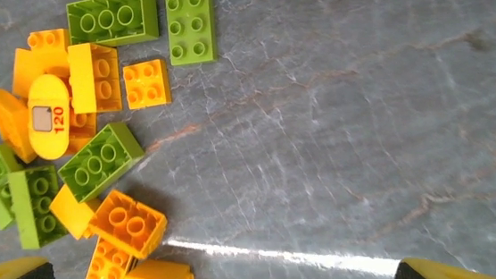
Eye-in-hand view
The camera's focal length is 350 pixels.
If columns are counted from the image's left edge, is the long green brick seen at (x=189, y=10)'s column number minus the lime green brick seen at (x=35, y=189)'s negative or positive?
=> Positive
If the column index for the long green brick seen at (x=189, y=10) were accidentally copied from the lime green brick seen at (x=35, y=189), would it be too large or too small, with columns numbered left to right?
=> Too small
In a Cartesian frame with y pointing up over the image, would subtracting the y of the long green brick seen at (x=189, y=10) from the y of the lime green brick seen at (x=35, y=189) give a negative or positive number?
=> Negative
